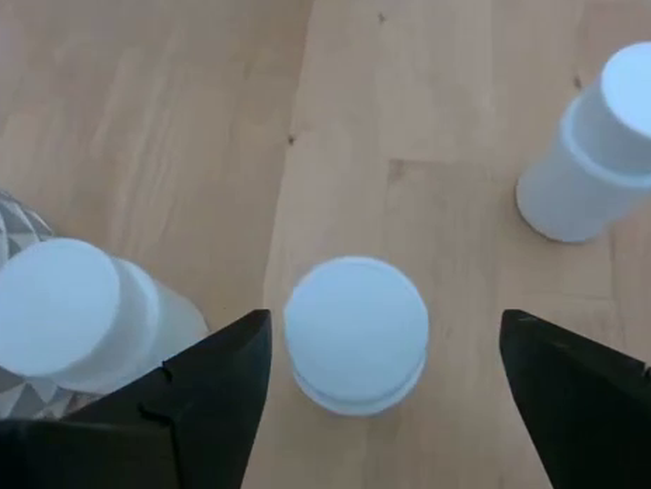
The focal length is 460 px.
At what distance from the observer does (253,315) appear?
10.1cm

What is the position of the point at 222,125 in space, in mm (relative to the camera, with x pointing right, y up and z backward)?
(-52, 60, -233)

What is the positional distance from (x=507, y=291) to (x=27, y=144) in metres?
0.245

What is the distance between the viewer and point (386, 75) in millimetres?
239

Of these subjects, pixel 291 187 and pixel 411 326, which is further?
pixel 291 187

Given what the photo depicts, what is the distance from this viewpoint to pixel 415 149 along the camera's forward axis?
8.75 inches

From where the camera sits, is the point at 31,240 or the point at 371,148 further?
the point at 371,148

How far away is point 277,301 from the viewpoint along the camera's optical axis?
199 mm

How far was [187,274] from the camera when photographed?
20.6 cm

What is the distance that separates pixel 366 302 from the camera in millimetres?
118

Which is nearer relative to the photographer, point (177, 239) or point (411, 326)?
point (411, 326)

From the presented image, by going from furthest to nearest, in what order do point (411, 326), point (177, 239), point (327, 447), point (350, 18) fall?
point (350, 18) → point (177, 239) → point (327, 447) → point (411, 326)

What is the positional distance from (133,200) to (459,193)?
0.509 feet

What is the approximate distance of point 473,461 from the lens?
17.2 centimetres

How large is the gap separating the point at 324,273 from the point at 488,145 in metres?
0.139

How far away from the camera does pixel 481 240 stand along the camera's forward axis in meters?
0.204

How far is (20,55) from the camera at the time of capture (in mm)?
255

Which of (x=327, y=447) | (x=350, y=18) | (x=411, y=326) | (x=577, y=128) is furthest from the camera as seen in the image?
(x=350, y=18)

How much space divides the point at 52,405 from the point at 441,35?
0.250 meters

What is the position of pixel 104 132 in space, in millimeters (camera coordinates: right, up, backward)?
(-112, 57, -235)

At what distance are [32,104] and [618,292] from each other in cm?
30.1

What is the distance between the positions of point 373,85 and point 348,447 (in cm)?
17.4

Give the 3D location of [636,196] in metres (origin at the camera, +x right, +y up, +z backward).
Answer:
(0.107, 0.017, -0.153)
